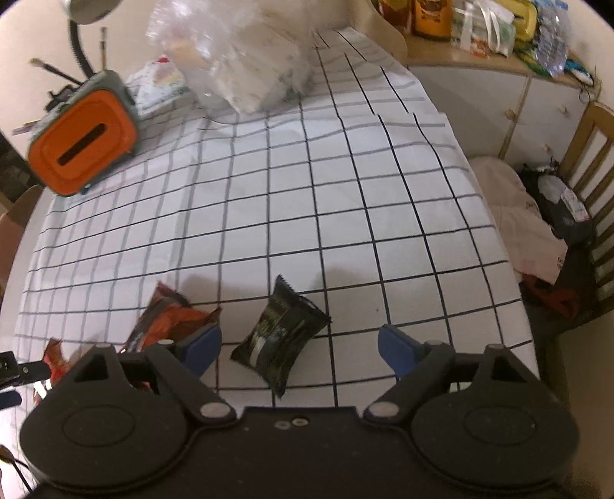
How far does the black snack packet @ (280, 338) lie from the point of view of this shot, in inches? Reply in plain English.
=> Relative to the camera, the black snack packet @ (280, 338) sits at a depth of 7.5 inches.
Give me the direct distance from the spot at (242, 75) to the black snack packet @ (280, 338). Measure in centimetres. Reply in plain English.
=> The distance from the spot at (242, 75) to the black snack packet @ (280, 338) is 31.1 centimetres.
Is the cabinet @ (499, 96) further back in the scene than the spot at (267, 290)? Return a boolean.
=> True
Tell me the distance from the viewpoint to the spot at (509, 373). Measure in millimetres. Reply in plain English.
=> The z-distance from the camera to the spot at (509, 373) is 66 millimetres.
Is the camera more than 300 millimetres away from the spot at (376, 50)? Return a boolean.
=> True
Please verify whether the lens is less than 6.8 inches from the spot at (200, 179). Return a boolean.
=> False
